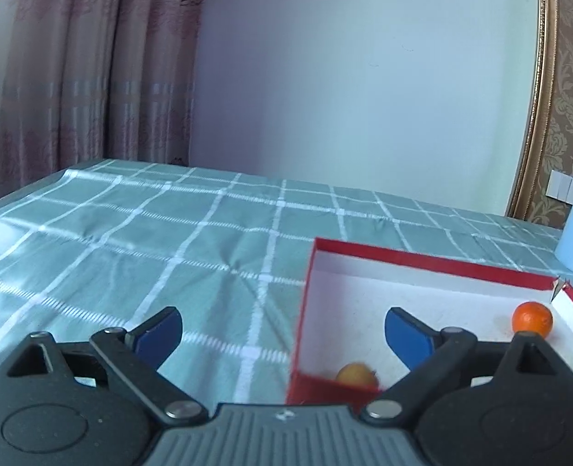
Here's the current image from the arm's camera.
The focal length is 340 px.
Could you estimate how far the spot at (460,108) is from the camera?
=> 99.4 cm
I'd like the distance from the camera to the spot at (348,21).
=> 100.5 cm
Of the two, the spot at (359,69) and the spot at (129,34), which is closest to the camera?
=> the spot at (129,34)
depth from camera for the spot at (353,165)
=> 117.4 cm
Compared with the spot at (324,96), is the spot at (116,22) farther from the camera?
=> no
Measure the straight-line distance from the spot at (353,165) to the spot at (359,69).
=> 34.3 cm
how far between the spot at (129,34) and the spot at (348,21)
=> 71.9 cm
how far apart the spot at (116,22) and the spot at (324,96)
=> 73.9 cm
